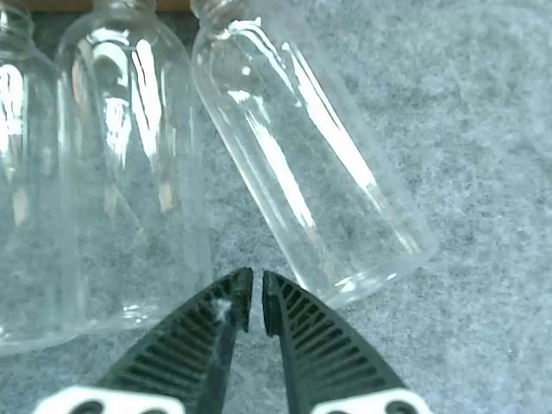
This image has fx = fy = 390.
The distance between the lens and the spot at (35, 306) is one hundred thirty-three millimetres.
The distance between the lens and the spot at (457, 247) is one hundred forty millimetres.
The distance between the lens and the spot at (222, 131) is one hundred forty-four millimetres.
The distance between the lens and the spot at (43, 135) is one hundred forty-two millimetres.
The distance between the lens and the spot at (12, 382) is one hundred thirty millimetres.
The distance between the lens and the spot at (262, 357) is one hundred thirty-three millimetres.
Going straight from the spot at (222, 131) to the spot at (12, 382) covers one hundred twelve millimetres.
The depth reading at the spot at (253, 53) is one hundred forty-eight millimetres.
